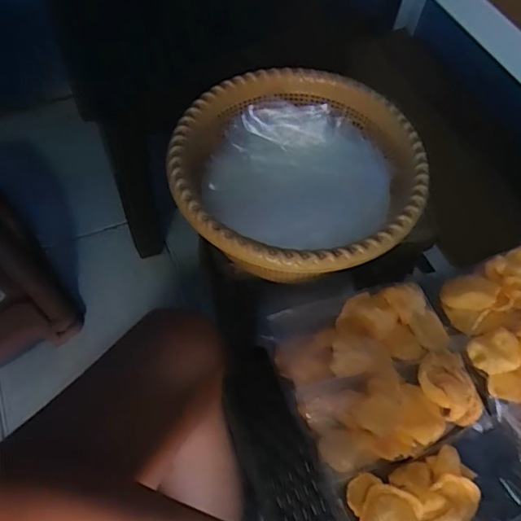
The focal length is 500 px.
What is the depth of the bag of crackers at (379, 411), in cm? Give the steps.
Endpoints: (315, 433), (474, 385)
True size ≈ 16.0 cm
Size in the image = sqrt((474 - 315)^2 + (433 - 385)^2) = 166 px
Distance from the camera = focal length * true size / size in the image = 500 * 16.0 / 166 = 48.2 cm
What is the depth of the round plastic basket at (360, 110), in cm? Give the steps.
Endpoints: (167, 175), (428, 175)
True size ≈ 29.1 cm
Size in the image = 428 - 167 = 261 px
Distance from the camera = focal length * true size / size in the image = 500 * 29.1 / 261 = 55.7 cm
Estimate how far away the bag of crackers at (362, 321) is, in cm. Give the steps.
Endpoints: (274, 359), (440, 319)
True size ≈ 17.6 cm
Size in the image = sqrt((440 - 274)^2 + (359 - 319)^2) = 171 px
Distance from the camera = focal length * true size / size in the image = 500 * 17.6 / 171 = 51.5 cm
